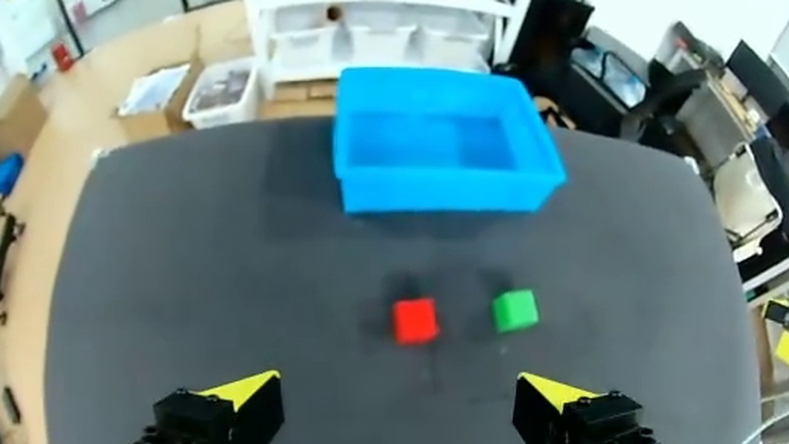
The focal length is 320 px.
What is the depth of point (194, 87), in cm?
112.8
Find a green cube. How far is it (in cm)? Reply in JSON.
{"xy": [515, 308], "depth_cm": 27.4}
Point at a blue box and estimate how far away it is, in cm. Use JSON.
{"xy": [426, 138], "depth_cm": 37.7}
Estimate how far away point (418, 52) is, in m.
1.287
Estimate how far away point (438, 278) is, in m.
0.308
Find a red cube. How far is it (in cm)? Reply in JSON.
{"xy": [417, 324], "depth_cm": 25.9}
